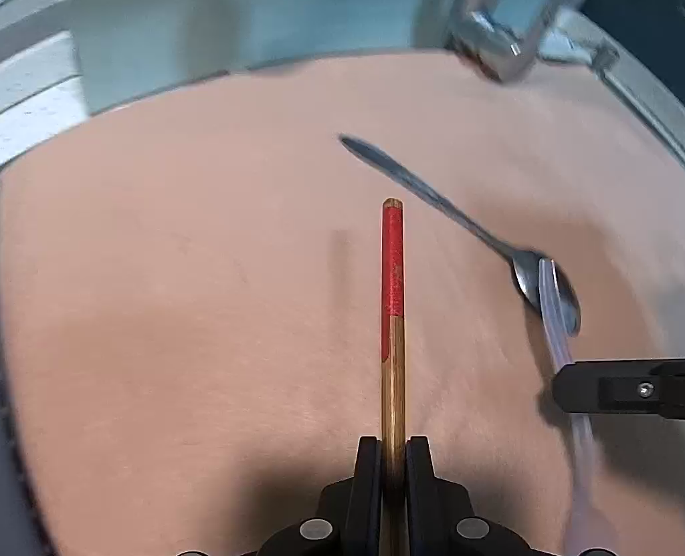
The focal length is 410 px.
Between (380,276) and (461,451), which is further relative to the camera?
(380,276)

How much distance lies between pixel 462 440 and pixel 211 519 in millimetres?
103

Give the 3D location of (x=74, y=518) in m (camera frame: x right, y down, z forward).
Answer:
(-0.113, 0.089, 0.119)

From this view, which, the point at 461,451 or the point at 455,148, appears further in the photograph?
the point at 455,148

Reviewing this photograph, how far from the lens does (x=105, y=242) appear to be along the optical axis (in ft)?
0.594

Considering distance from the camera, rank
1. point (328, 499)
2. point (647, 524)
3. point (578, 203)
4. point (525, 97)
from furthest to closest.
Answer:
point (525, 97) → point (578, 203) → point (647, 524) → point (328, 499)

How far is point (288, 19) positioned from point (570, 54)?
1.330 feet

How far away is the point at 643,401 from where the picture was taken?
0.096 metres

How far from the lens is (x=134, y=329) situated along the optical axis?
16.0 cm

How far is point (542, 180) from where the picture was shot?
238 mm

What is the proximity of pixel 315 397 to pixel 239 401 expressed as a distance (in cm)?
3.0

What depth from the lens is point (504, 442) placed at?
0.491 ft

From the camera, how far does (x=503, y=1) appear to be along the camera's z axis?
1.100ft

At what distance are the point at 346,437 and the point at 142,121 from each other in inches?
8.75

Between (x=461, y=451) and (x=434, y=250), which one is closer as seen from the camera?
(x=461, y=451)

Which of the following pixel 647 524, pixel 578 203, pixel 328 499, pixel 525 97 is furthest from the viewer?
pixel 525 97

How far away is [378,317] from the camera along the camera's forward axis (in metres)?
0.172

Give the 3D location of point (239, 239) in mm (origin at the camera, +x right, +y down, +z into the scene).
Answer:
(-47, -18, 186)

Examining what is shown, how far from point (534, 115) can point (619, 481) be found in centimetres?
26.2

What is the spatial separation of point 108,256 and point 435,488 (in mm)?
175

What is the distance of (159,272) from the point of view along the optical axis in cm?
17.4

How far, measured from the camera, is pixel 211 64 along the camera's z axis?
289 mm

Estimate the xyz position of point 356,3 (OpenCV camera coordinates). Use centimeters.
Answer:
(0.3, -23.9, 29.8)
